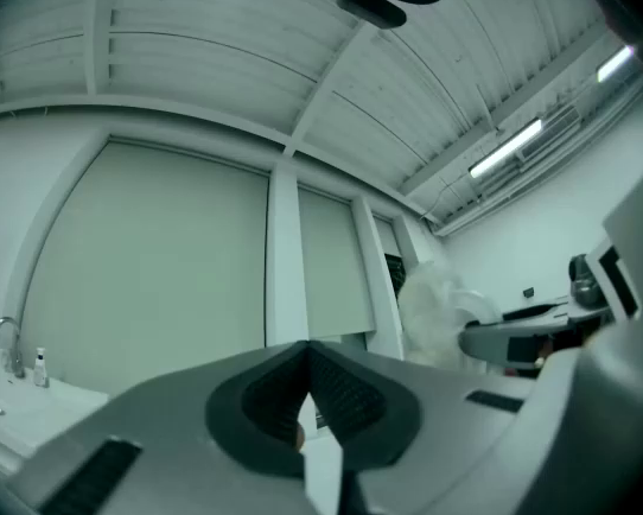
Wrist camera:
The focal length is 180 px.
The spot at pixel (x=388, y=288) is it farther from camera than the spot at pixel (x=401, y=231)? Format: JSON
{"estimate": false}
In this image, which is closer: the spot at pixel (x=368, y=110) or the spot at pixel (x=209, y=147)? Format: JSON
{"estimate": "spot at pixel (x=209, y=147)"}
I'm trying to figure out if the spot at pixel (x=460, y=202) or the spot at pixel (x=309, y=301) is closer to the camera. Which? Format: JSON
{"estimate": "spot at pixel (x=309, y=301)"}
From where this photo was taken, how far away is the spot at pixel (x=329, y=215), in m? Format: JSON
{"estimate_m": 1.94}
